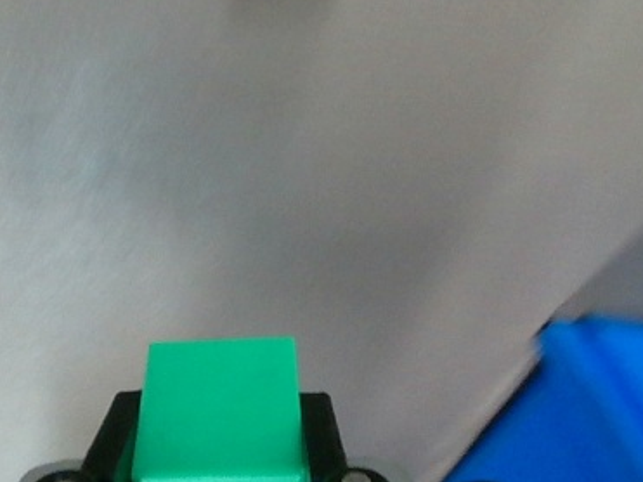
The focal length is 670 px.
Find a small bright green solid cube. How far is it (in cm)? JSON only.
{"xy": [219, 463], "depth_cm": 13.3}
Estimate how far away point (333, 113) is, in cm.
27.2
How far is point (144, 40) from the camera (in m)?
0.244
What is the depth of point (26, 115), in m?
0.255
